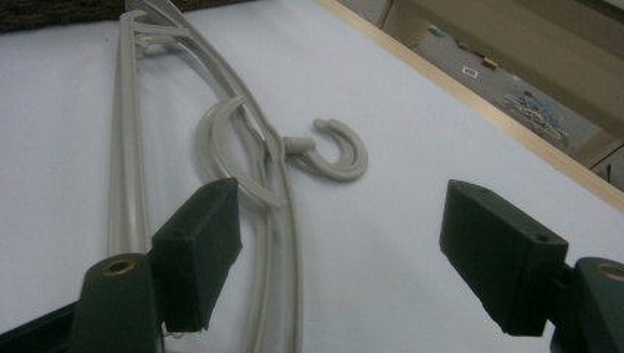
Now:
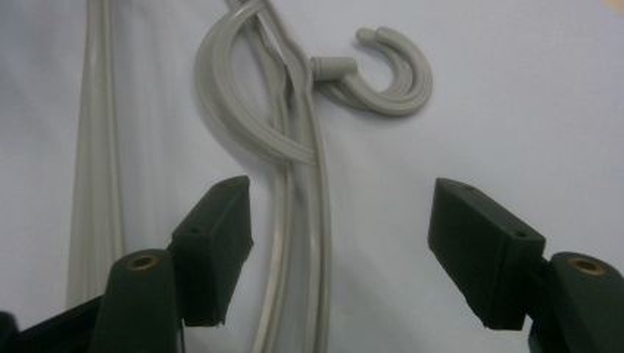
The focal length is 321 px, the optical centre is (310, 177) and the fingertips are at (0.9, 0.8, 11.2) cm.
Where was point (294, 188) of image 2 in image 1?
[272, 230]
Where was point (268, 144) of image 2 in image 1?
[252, 193]
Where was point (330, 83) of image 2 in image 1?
[296, 155]
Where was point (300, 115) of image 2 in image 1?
[276, 176]
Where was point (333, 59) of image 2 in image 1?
[298, 139]
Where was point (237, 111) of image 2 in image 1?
[229, 171]
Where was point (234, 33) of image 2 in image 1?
[229, 114]
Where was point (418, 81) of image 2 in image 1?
[358, 157]
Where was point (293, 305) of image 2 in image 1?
[273, 319]
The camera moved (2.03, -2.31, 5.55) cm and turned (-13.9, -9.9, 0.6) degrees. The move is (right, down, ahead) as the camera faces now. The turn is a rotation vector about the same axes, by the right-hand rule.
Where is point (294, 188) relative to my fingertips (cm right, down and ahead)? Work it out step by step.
In image 1: (272, 230)
Lens distortion: small
With the camera's turn undone = (272, 230) rotated by (13.9, 9.9, -0.6) degrees = (328, 151)
Disparity in y = 151 − 188 = -37 px
Pixels from centre = 151 − 177 = -26 px
Depth = (focal length × move down − pixels from centre × move ahead) / disparity = (321 × (-2.31) − (-26) × 5.55) / (-37) = (-741.51 − (-144.3)) / (-37) = -597.21 / (-37) = 16.1 cm
Right of the camera = (x − centre x) × depth / focal length = (294 − 310) × 16.1 / 321 = -0.8 cm
Down from the camera = (y − centre y) × depth / focal length = (188 − 177) × 16.1 / 321 = 0.6 cm
From the fingertips = (right, down, depth) − fingertips = (-0.8, 0.6, 16.1) − (0.9, 0.8, 11.2) = (-1.7, -0.2, 4.9) cm
Is that point where the fingertips would close? no
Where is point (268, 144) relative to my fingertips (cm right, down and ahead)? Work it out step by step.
In image 1: (252, 193)
Lens distortion: small
With the camera's turn undone = (252, 193) rotated by (13.9, 9.9, -0.6) degrees = (308, 115)
Disparity in x = 308 − 268 = 40 px
Pixels from centre = 308 − 310 = -2 px
Depth = (focal length × move right − pixels from centre × move ahead) / disparity = (321 × 2.03 − (-2) × 5.55) / 40 = (651.63 − (-11.1)) / 40 = 662.73 / 40 = 16.6 cm
Right of the camera = (x − centre x) × depth / focal length = (268 − 310) × 16.6 / 321 = -2.2 cm
Down from the camera = (y − centre y) × depth / focal length = (144 − 177) × 16.6 / 321 = -1.7 cm
From the fingertips = (right, down, depth) − fingertips = (-2.2, -1.7, 16.6) − (0.9, 0.8, 11.2) = (-3.1, -2.5, 5.4) cm
Is that point where the fingertips would close? no
